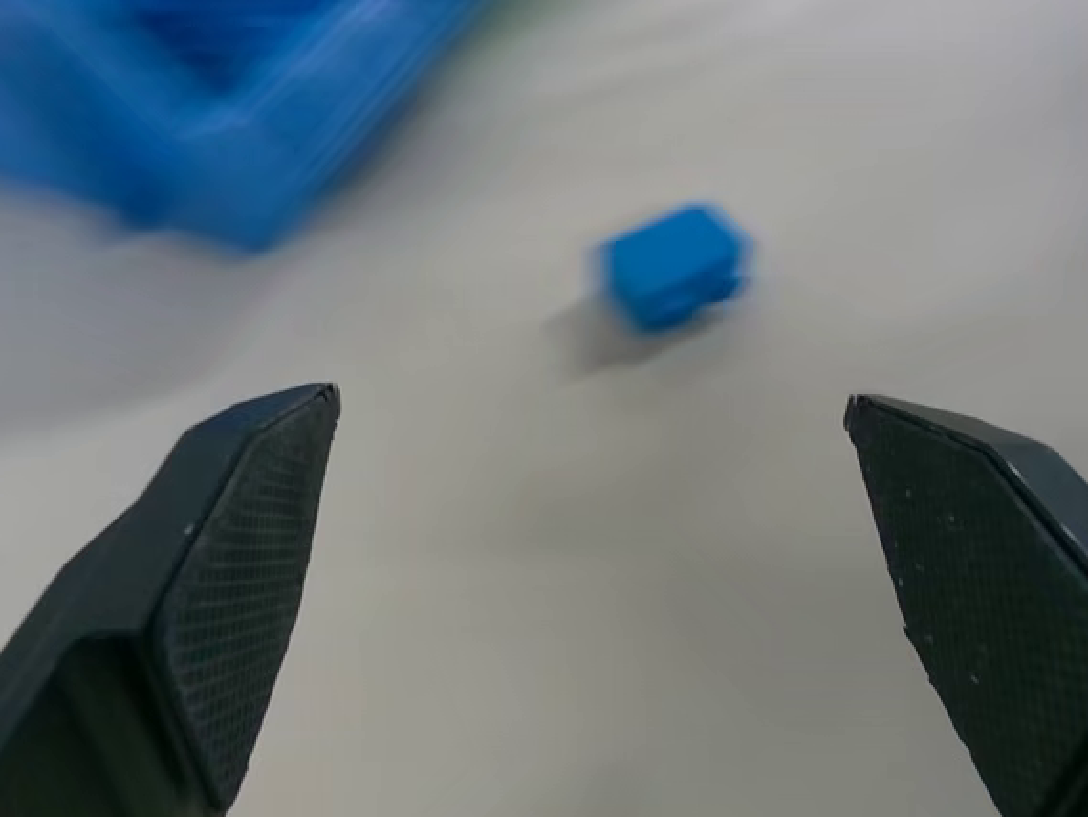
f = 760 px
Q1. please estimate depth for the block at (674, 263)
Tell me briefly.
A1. From the viewpoint of this photo, the block at (674, 263) is 18.1 centimeters away.

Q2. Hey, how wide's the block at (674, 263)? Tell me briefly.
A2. A grasp on the block at (674, 263) requires a jaw opening of about 3.6 centimeters.

